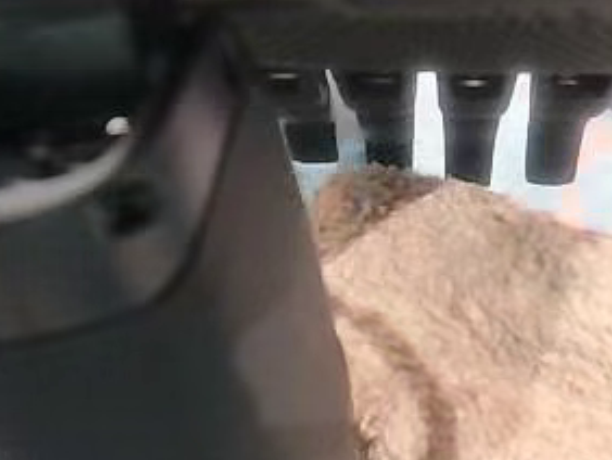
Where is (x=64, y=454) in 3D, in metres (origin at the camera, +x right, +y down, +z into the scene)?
(-0.021, 0.020, 0.062)

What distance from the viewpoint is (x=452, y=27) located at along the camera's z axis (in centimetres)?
6.5

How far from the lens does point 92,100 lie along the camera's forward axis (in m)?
0.056

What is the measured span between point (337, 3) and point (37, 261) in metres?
0.033

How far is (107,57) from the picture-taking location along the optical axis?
2.13 inches

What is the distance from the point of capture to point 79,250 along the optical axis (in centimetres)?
5.3

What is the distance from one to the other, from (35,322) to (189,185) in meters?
0.015

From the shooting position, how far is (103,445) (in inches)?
2.44

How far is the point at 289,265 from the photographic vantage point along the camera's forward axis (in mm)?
66

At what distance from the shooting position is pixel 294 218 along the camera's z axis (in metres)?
0.066

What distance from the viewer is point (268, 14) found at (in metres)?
0.063

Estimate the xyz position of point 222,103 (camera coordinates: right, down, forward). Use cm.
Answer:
(-0.7, -1.1, 5.7)

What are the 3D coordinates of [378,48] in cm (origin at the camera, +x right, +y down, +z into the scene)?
(0.8, -2.0, 7.1)

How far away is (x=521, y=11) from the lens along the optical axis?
0.196ft
